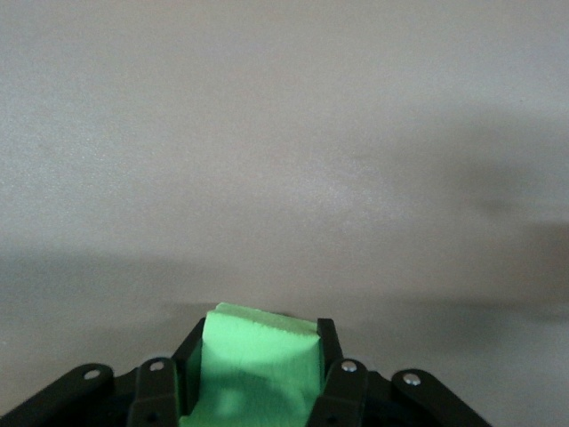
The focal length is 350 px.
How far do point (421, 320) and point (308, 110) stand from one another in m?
0.138

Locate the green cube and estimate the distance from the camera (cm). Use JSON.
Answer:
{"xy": [258, 359], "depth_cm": 13.0}

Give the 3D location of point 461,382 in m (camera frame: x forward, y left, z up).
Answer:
(0.201, -0.103, -0.097)

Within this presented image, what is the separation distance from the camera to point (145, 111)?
0.187 m

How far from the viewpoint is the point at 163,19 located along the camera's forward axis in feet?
0.625

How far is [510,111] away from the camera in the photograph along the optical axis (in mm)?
213

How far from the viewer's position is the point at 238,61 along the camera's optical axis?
7.65 inches

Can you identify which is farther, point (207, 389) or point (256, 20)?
point (256, 20)

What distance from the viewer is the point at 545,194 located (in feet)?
0.700

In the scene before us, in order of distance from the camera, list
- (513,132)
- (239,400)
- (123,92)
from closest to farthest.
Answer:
1. (239,400)
2. (123,92)
3. (513,132)

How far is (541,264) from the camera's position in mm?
211

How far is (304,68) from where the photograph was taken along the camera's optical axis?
0.199 m

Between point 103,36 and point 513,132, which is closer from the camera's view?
point 103,36

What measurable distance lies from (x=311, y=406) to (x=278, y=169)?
0.389 feet

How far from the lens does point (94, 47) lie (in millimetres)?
185

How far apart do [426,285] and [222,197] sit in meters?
0.128

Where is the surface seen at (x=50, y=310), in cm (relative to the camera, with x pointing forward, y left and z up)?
(17.6, 12.2, -4.8)

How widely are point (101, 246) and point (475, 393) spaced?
227mm
